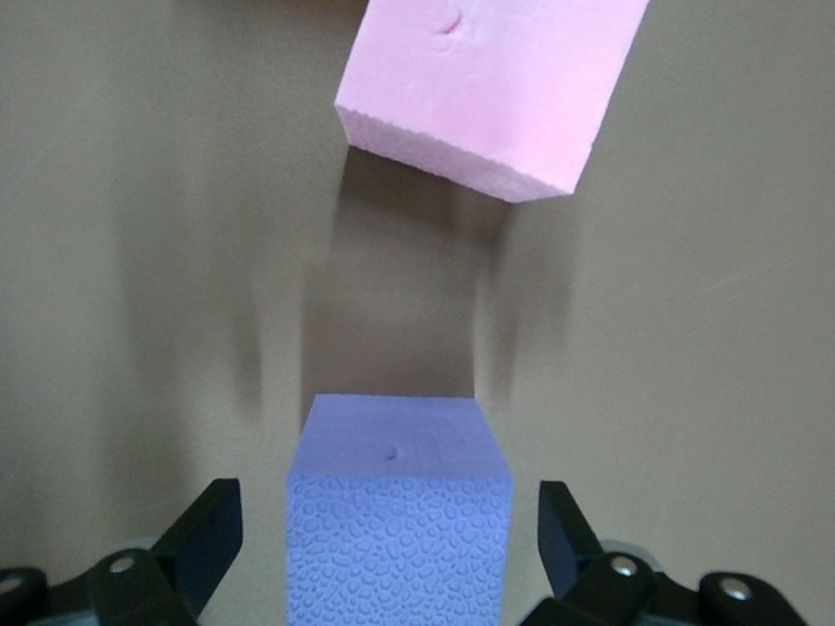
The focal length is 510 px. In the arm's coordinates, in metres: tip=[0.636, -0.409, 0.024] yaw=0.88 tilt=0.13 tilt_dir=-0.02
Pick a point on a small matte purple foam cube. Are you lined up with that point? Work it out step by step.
Small matte purple foam cube: at (401, 481)
Where the gripper would land: (389, 509)
Offset right in the picture ≈ 0.003 m
Offset up in the picture ≈ 0.025 m
Picture right, in the arm's axes = (cos(yaw), sin(yaw)) = (cos(0.88), sin(0.88)) = (0.637, 0.771)
Picture up, in the arm's axes = (-sin(yaw), cos(yaw)) = (-0.771, 0.637)
Move = offset right · picture right + offset up · picture up = 0.003 · (0.637, 0.771) + 0.025 · (-0.771, 0.637) = (-0.017, 0.018) m
New position = tip + move = (0.636, -0.409) + (-0.017, 0.018) = (0.619, -0.391) m
Distance to move = √((-0.017)² + 0.018²) = 0.025 m
Lined up (within 0.02 m)? 0.025 ≥ 0.02, so no
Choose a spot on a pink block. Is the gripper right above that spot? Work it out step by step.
Pink block: at (485, 94)
Where the gripper would land: (389, 509)
Offset right in the picture ≈ 0.026 m
Offset up in the picture ≈ 0.120 m
Picture right, in the arm's axes = (cos(yaw), sin(yaw)) = (cos(0.88), sin(0.88)) = (0.637, 0.771)
Picture up, in the arm's axes = (-sin(yaw), cos(yaw)) = (-0.771, 0.637)
Move = offset right · picture right + offset up · picture up = 0.026 · (0.637, 0.771) + 0.120 · (-0.771, 0.637) = (-0.076, 0.096) m
New position = tip + move = (0.636, -0.409) + (-0.076, 0.096) = (0.560, -0.313) m
Distance to move = √((-0.076)² + 0.096²) = 0.122 m
Lined up (within 0.02 m)? 0.122 ≥ 0.02, so no
